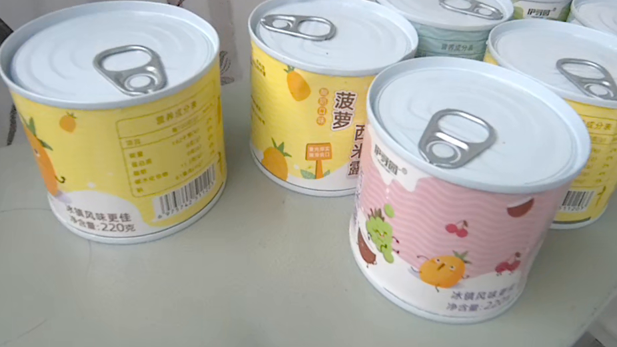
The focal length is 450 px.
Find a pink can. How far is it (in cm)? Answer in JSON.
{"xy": [459, 184], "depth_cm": 13.0}
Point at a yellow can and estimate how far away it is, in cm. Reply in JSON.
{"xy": [114, 116], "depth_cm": 14.6}
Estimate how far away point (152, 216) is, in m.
0.176
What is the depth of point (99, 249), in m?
0.176
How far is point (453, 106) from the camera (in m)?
0.165
